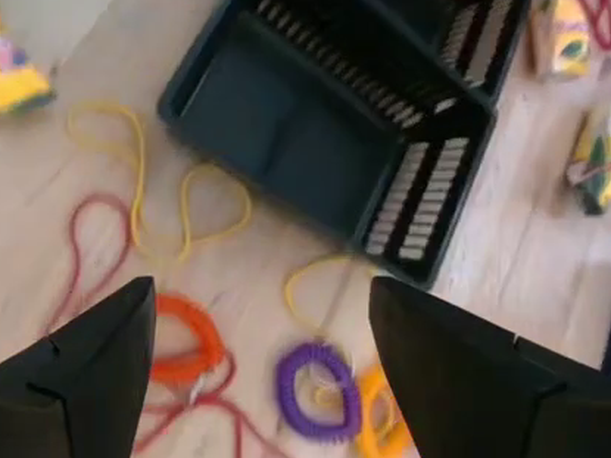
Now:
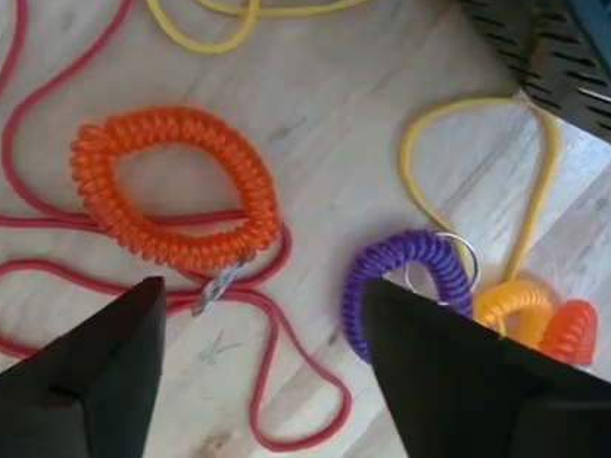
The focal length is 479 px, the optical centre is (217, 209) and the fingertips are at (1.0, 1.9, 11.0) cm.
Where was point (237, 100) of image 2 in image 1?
[190, 286]
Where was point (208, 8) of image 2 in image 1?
[166, 244]
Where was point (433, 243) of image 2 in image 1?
[319, 347]
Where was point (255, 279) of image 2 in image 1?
[218, 390]
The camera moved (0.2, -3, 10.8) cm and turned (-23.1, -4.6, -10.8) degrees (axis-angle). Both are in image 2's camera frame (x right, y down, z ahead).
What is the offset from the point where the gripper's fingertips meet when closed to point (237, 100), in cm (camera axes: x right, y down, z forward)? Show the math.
In image 1: (190, 286)
Lens distortion: small, but the shift is too small to rely on once the turn is undone
Depth by eye ≈ 12.7 cm
Right of the camera = (x - centre x) × depth / focal length = (237 - 217) × 12.7 / 479 = 0.5 cm
Down from the camera = (y - centre y) × depth / focal length = (100 - 209) × 12.7 / 479 = -2.9 cm
Offset = (right, down, depth) - fingertips = (0.5, -2.9, 12.7) - (1.0, 1.9, 11.0) = (-0.5, -4.8, 1.7) cm
Between the fingers? no
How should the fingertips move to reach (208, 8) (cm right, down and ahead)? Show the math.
In image 1: (166, 244)
Lens distortion: small, but the shift is too small to rely on once the turn is undone
Depth by eye ≈ 11.6 cm
Right of the camera = (x - centre x) × depth / focal length = (208 - 217) × 11.6 / 479 = -0.2 cm
Down from the camera = (y - centre y) × depth / focal length = (8 - 209) × 11.6 / 479 = -4.9 cm
Offset = (right, down, depth) - fingertips = (-0.2, -4.9, 11.6) - (1.0, 1.9, 11.0) = (-1.2, -6.8, 0.6) cm
Between the fingers? no
